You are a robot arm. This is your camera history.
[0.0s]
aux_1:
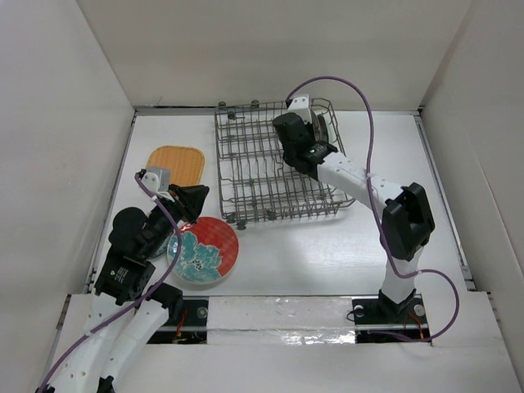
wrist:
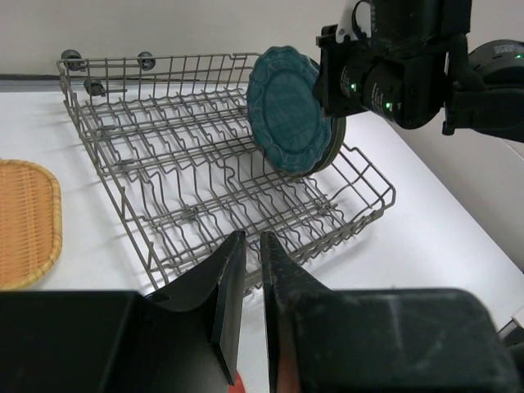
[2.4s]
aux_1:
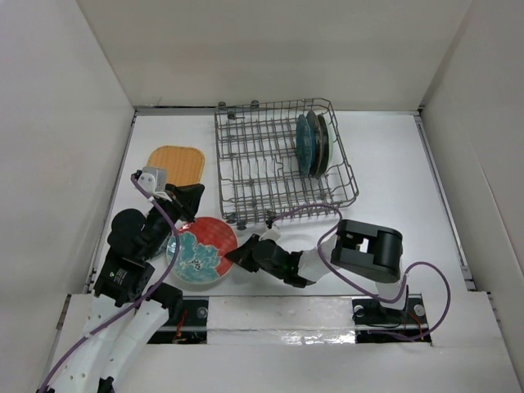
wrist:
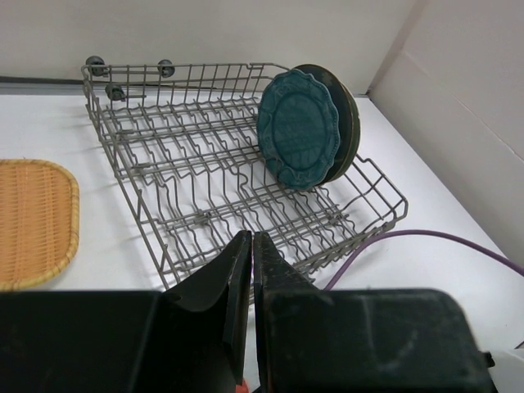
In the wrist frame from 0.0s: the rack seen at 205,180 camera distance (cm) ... 55.6
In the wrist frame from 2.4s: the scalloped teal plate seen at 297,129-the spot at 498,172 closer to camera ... scalloped teal plate seen at 297,129
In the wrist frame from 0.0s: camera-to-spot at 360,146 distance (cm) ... 78.2
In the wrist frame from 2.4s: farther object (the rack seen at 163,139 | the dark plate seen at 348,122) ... rack
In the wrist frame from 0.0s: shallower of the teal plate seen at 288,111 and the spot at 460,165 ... teal plate seen at 288,111
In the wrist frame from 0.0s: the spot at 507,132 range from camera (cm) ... 25.6
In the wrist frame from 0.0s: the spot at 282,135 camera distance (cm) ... 56.4
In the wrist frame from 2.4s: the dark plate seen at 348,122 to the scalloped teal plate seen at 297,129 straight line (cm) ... 10.1
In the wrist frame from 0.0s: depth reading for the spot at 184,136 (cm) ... 60.3
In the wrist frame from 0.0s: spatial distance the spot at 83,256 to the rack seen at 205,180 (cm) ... 22.3
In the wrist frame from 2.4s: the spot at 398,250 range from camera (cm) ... 61.4
